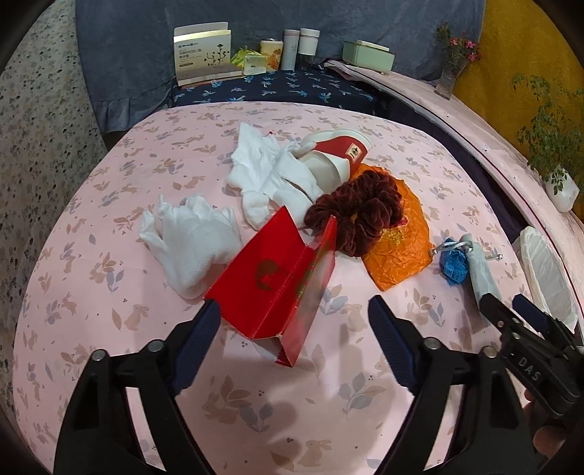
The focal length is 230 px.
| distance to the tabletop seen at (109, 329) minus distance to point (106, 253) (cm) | -3.9 |
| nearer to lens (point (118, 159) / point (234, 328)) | point (234, 328) |
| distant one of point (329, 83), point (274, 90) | point (329, 83) |
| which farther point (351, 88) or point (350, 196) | point (351, 88) |
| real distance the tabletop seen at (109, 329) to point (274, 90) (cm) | 64.6 |
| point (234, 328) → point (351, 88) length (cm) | 83.7 |
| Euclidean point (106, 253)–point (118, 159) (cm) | 19.2 |
